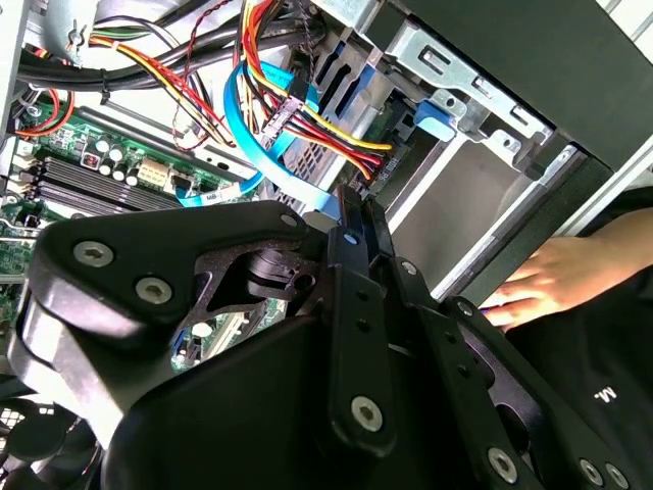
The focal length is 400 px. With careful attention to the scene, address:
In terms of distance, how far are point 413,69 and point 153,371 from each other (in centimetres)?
12.2

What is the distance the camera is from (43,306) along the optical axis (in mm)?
68

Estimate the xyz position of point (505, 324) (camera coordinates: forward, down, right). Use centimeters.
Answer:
(44.3, 8.9, 19.9)

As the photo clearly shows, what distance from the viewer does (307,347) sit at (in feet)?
0.272

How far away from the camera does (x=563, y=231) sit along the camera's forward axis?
1.462ft

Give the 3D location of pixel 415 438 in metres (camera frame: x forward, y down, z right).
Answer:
(0.073, 0.036, 0.017)

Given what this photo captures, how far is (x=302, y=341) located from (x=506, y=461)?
42mm

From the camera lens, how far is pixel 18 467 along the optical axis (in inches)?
11.63

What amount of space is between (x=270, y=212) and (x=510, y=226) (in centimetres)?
13.0

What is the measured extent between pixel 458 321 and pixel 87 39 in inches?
8.71

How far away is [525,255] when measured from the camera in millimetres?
197

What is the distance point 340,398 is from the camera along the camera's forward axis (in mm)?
65

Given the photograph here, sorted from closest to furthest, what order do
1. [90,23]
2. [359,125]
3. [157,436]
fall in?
[157,436], [359,125], [90,23]

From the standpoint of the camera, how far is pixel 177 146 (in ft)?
0.967

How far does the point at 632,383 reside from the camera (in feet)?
1.636

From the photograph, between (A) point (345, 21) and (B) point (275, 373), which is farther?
(A) point (345, 21)

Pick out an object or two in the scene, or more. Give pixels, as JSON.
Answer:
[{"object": "blue data cable", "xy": [260, 153]}]
